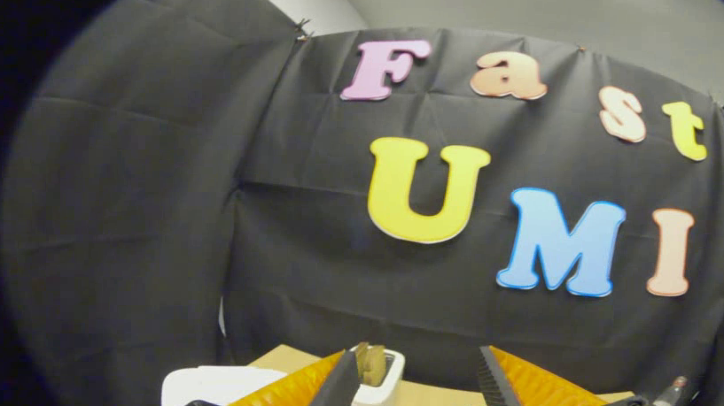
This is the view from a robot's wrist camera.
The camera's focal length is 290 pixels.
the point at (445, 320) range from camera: 69 cm
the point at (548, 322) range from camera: 58 cm
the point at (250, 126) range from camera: 98 cm
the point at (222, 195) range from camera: 93 cm
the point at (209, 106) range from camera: 80 cm
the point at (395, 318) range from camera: 75 cm
